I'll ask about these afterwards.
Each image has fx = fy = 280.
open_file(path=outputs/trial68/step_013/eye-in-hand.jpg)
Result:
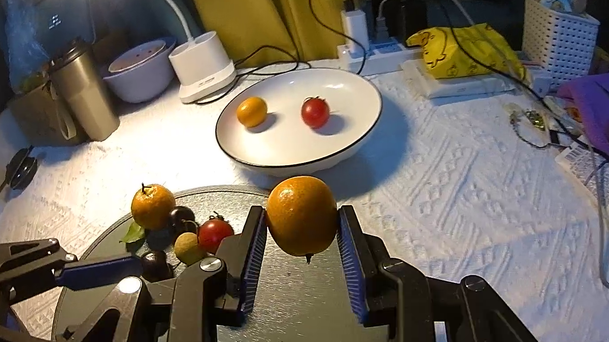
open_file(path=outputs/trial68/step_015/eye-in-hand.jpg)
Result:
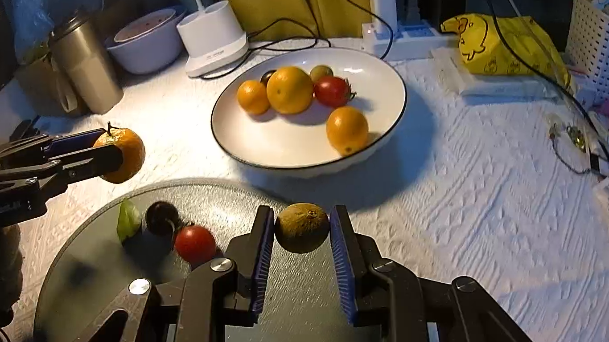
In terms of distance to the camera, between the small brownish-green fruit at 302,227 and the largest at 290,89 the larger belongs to the largest.
